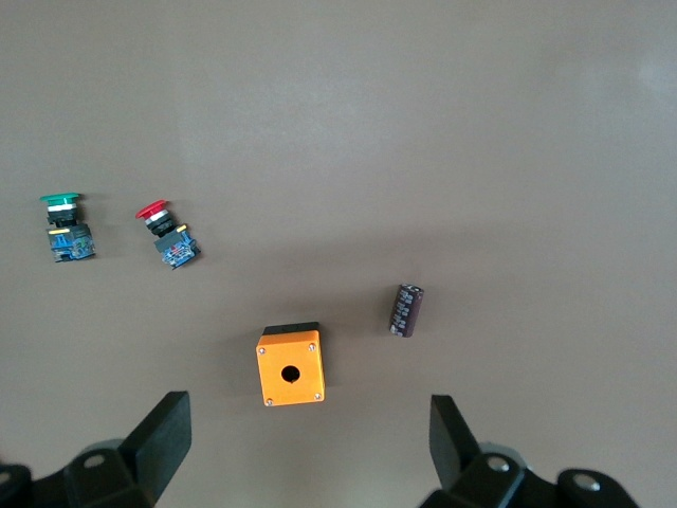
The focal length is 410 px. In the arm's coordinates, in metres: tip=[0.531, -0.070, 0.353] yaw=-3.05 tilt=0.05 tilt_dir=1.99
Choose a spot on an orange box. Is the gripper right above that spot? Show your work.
Orange box: at (288, 349)
Going straight down, the gripper lands at: (324, 256)
Gap right in the image ≈ -0.043 m
Gap up in the image ≈ -0.099 m
Image right, in the arm's axes = (cos(yaw), sin(yaw)) = (cos(-3.05), sin(-3.05)) = (-0.996, -0.091)
Image up, in the arm's axes = (-sin(yaw), cos(yaw)) = (0.091, -0.996)
Move = gap right * image right + gap up * image up = -0.043 * (-0.996, -0.091) + (-0.099) * (0.091, -0.996) = (0.034, 0.103) m
New position = tip + move = (0.531, -0.070) + (0.034, 0.103) = (0.565, 0.033) m
Length of the move = sqrt(0.034^2 + 0.103^2) = 0.108 m
Lined up (within 0.02 m)? 0.108 >= 0.02, so no
